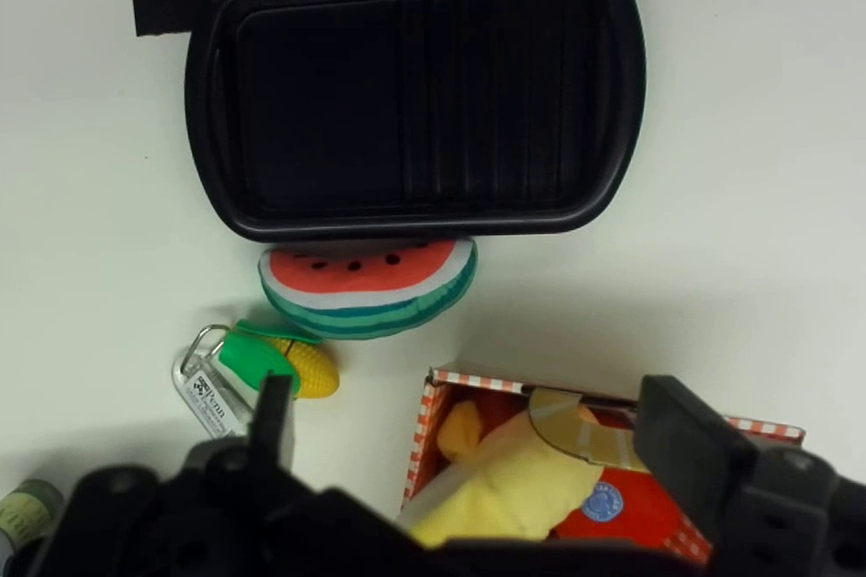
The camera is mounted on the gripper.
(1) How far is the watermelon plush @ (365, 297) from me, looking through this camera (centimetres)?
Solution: ~36.3 cm
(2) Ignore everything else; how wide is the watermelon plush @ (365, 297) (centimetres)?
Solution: ~4.7 cm
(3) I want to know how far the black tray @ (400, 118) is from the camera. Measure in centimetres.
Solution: ~38.9 cm
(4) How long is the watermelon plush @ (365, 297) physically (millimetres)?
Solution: ~122 mm
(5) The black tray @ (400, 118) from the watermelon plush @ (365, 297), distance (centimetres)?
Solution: ~11.5 cm
